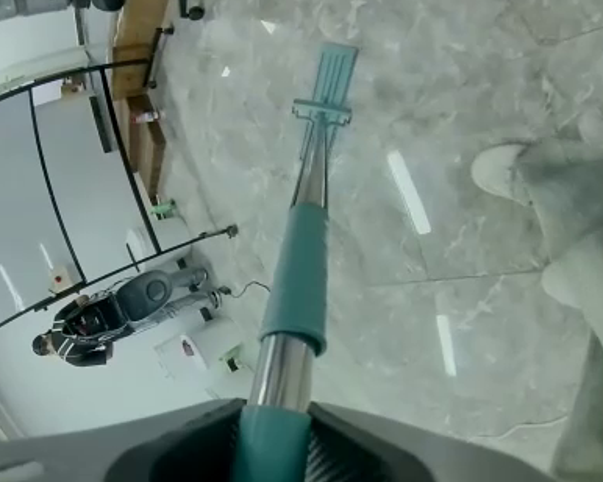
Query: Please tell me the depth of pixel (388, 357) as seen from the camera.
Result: It's 30.1 inches away.
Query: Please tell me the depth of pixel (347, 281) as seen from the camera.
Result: It's 31.8 inches away.
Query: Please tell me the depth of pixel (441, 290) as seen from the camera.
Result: It's 22.5 inches away.
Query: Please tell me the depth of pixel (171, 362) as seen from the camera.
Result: It's 69.1 inches away.
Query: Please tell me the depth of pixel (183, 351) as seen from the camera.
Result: It's 71.4 inches away.
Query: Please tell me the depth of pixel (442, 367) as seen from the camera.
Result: It's 24.0 inches away.
